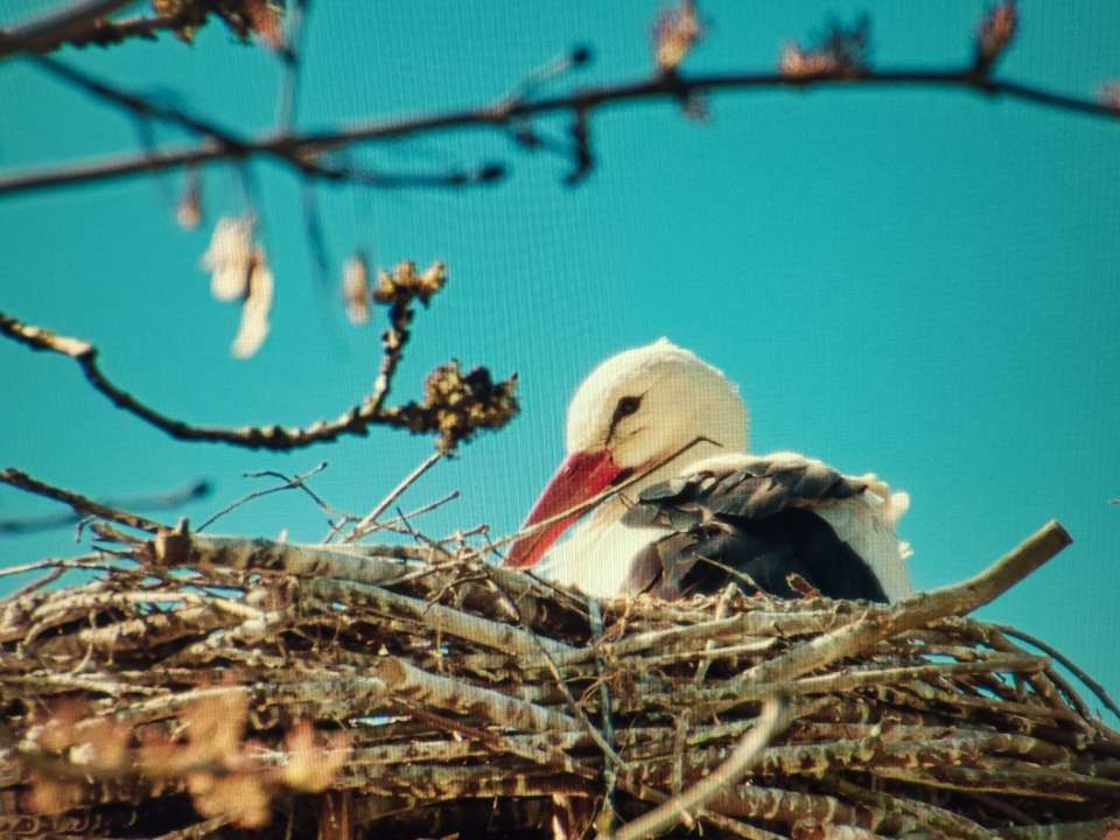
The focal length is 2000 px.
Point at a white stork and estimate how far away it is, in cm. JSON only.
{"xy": [700, 496], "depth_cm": 200.2}
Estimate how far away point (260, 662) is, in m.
1.500
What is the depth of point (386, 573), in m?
1.534
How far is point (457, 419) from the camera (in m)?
1.187
